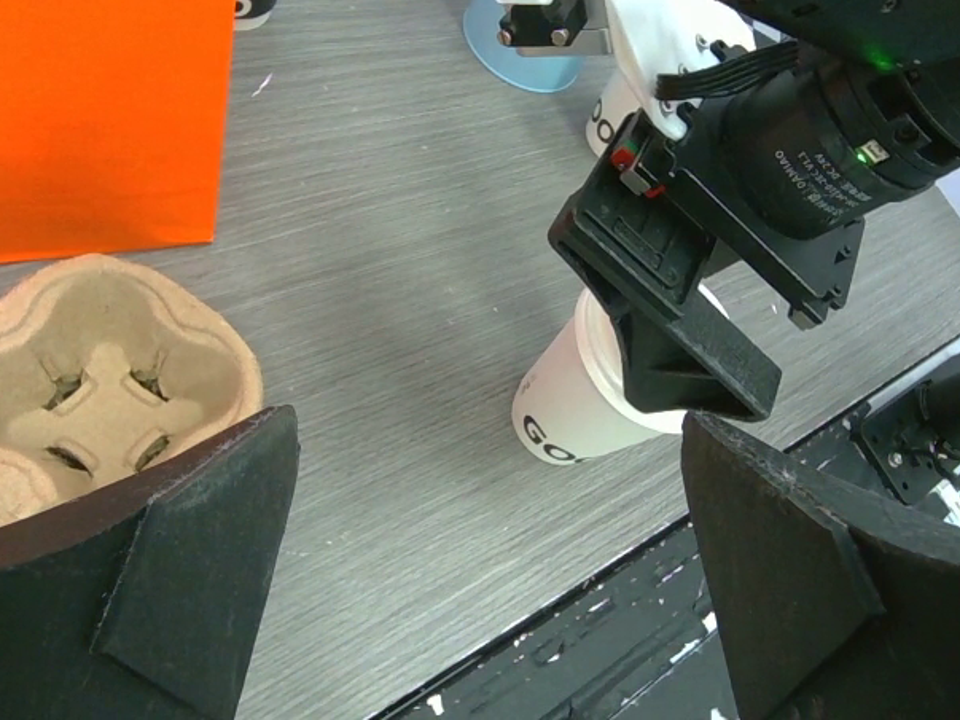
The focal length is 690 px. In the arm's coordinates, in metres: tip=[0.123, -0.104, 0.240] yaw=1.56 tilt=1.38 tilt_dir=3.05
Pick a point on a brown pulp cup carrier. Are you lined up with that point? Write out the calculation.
Brown pulp cup carrier: at (99, 373)
Going straight down, the gripper lands at: (310, 585)
Error right in the picture ≈ -0.109 m
Error up in the picture ≈ 0.077 m
Picture right, in the arm's axes = (cos(yaw), sin(yaw)) = (cos(1.56), sin(1.56)) = (0.011, 1.000)
Picture up, in the arm's axes = (-sin(yaw), cos(yaw)) = (-1.000, 0.011)
Move = error right · picture right + error up · picture up = -0.109 · (0.011, 1.000) + 0.077 · (-1.000, 0.011) = (-0.078, -0.108) m
New position = tip + move = (0.123, -0.104) + (-0.078, -0.108) = (0.045, -0.212) m
Length of the move = √((-0.078)² + (-0.108)²) = 0.133 m
Lined up (within 0.02 m)? 0.133 ≥ 0.02, so no
